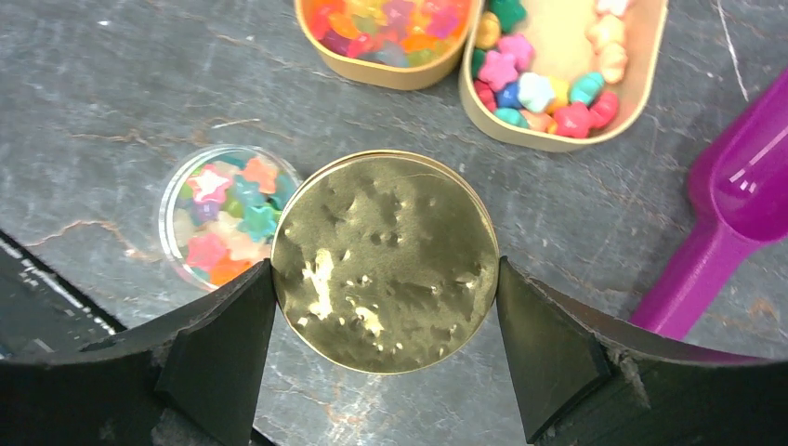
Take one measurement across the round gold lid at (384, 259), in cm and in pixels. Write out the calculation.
Real size ≈ 8.2 cm
Edges: (358, 153), (412, 370)
Size in the image = √((412 − 358)² + (370 − 153)²) = 224 px
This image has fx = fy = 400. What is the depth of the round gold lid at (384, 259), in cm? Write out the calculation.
Depth = focal length × real size ÷ size in the image = 400 × 8.2 ÷ 224 = 14.6 cm
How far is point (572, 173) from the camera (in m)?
0.260
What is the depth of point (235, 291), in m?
0.110
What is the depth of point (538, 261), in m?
0.261
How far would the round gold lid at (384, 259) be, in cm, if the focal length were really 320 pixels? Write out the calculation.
Depth = focal length × real size ÷ size in the image = 320 × 8.2 ÷ 224 = 11.7 cm
